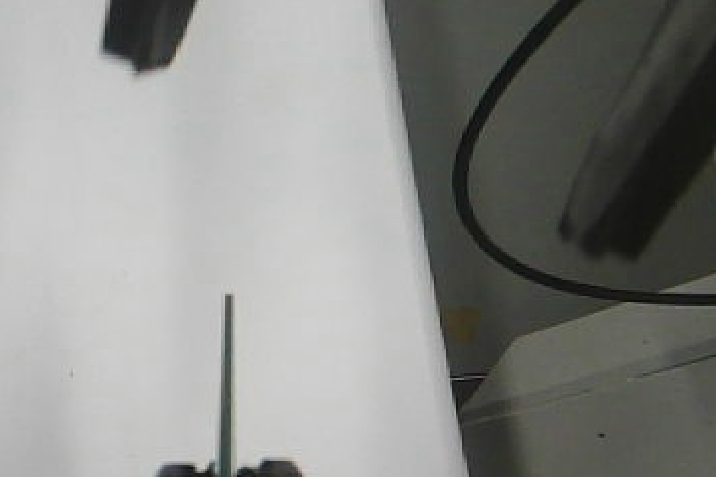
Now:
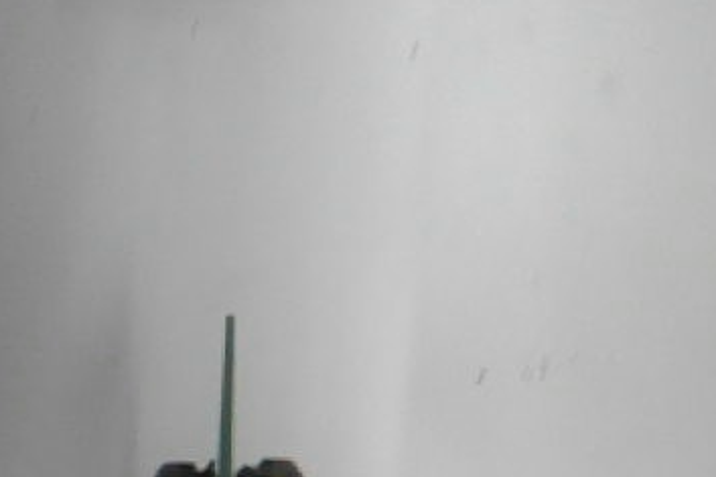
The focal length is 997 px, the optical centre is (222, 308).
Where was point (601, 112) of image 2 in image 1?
out of view
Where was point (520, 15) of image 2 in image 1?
out of view
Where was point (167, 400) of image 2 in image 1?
out of view
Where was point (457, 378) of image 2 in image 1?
out of view
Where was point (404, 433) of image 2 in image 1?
out of view
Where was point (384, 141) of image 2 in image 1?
out of view
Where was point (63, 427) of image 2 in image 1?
out of view
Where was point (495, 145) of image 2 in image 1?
out of view
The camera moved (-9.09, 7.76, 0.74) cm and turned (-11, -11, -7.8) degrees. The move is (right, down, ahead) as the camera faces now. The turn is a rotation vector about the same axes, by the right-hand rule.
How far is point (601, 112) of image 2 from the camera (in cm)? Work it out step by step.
Same point in image 1: out of view, so can't triangulate
Depth: about 28.0 cm
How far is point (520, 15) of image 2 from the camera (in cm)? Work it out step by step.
Same point in image 1: out of view, so can't triangulate
Depth: about 28.5 cm
